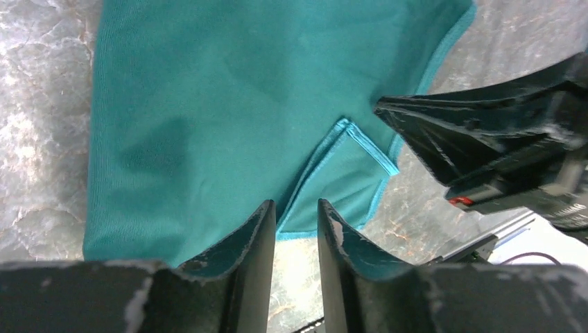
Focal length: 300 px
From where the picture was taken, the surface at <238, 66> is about 17 centimeters away.
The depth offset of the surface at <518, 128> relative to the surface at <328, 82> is -7 centimeters.
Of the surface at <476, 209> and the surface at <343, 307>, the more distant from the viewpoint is the surface at <476, 209>.
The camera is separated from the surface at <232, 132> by 19 centimeters.
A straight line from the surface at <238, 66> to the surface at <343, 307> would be 15 centimeters long.
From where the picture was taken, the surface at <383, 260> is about 8 centimeters away.
